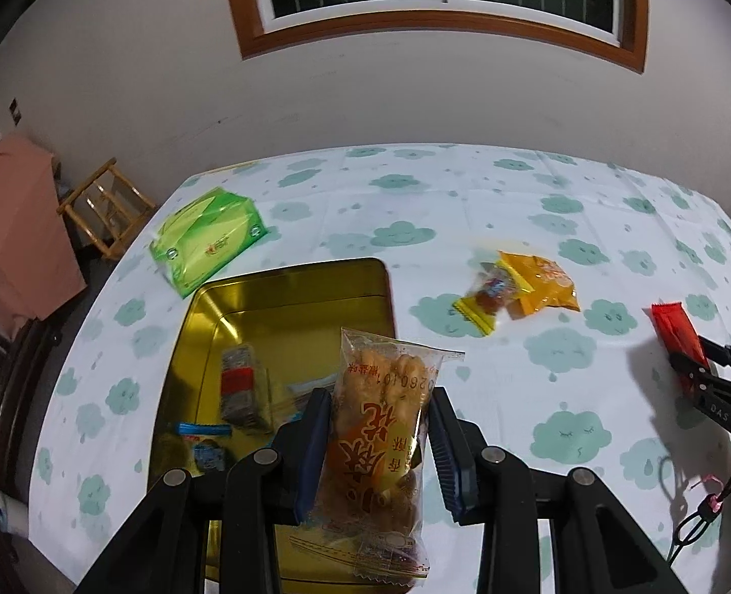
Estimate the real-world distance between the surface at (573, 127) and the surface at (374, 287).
1223 mm
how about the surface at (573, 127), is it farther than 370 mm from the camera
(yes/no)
yes
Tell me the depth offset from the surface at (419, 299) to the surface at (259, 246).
84 mm
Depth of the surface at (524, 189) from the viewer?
381 mm
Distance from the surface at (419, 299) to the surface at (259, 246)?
208 mm
